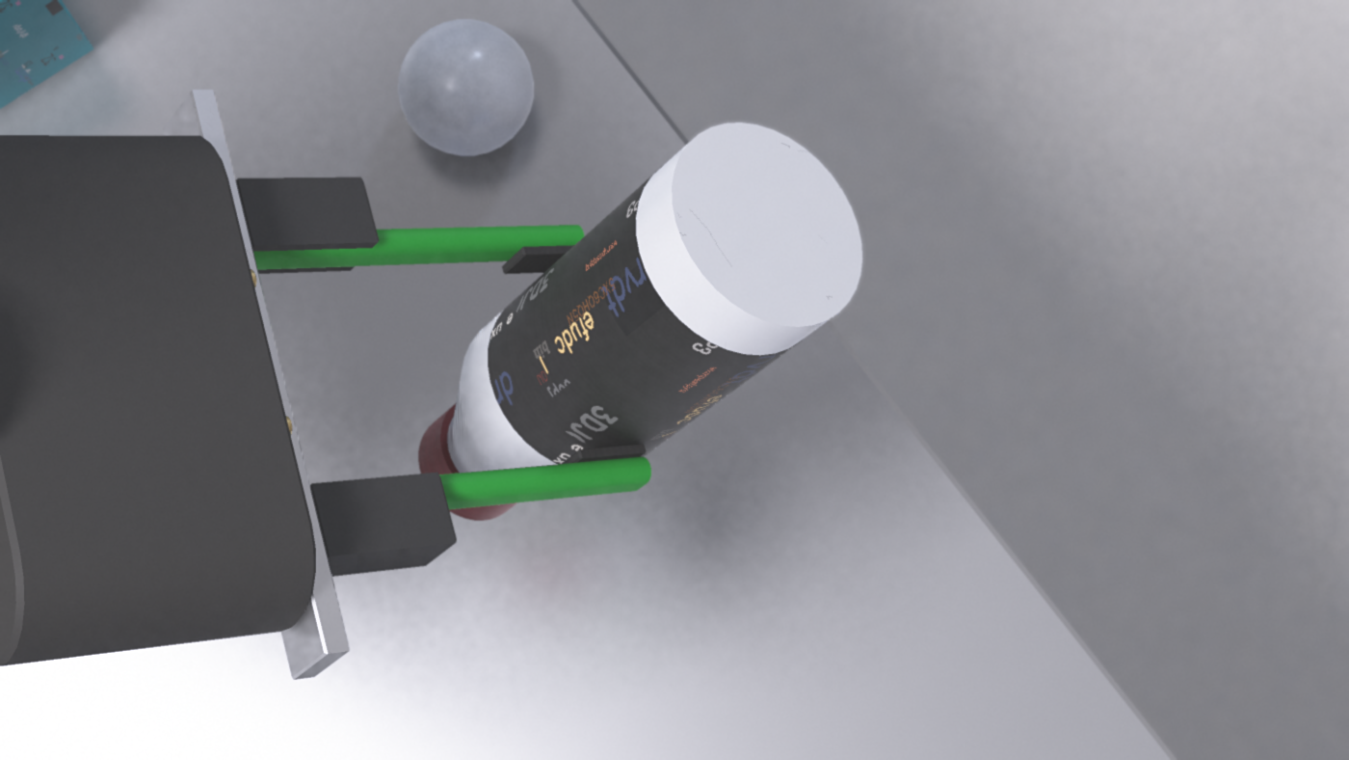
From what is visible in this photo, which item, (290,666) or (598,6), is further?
(598,6)

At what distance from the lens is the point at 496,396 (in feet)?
1.92

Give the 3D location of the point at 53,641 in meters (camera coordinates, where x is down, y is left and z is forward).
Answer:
(0.051, 0.121, 0.481)

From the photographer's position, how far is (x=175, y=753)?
2.514ft

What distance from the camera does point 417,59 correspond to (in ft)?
2.52

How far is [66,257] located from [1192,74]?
3.454ft

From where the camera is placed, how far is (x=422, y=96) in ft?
2.51

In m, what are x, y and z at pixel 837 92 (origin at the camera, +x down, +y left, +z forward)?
(-0.169, -0.096, 1.453)

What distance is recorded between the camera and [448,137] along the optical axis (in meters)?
0.77

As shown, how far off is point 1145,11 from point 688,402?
970 millimetres

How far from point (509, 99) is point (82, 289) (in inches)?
11.13

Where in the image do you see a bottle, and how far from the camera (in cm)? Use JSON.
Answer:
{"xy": [656, 310], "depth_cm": 53.3}

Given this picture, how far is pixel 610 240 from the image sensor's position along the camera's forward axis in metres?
0.54

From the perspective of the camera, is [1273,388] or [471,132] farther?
[1273,388]

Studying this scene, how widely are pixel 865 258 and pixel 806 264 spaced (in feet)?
2.97

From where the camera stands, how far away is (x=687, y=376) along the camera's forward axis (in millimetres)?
546

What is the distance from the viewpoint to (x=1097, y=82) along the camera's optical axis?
145.3cm

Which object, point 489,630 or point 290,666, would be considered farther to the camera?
point 489,630
